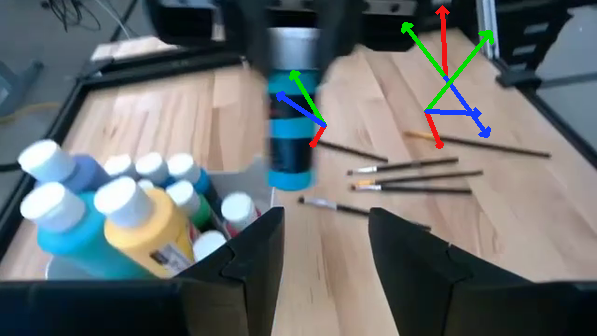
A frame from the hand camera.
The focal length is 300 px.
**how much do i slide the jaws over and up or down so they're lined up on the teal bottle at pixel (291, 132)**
0.016 metres left; 0.015 metres up

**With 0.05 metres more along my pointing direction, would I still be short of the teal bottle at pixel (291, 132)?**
Yep

